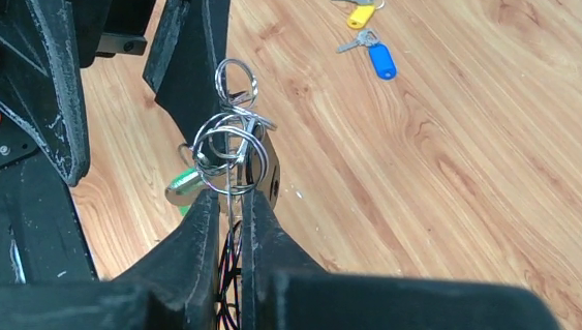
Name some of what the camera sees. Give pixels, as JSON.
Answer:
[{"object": "keyring", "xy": [234, 135]}]

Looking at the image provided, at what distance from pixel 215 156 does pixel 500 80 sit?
0.457 meters

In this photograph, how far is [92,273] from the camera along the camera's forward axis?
40.6 centimetres

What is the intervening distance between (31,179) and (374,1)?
0.451m

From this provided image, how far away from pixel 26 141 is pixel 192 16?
1.189ft

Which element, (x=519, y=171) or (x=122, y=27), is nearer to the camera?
(x=122, y=27)

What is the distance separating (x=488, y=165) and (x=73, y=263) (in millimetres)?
423

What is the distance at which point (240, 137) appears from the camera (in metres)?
0.146

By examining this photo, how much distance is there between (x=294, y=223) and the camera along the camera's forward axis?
1.447 feet

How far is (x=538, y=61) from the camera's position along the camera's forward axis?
534 millimetres

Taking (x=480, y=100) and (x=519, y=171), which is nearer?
(x=519, y=171)

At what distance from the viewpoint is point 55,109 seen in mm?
138

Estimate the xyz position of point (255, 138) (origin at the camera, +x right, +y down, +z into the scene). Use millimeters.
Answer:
(-12, -9, 142)

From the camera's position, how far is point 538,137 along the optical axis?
495 mm

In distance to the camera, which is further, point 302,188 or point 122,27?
point 302,188

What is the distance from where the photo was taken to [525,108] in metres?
0.508

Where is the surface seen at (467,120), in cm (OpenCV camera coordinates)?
(18.5, -4.8, 49.9)

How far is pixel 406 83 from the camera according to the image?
20.22 inches
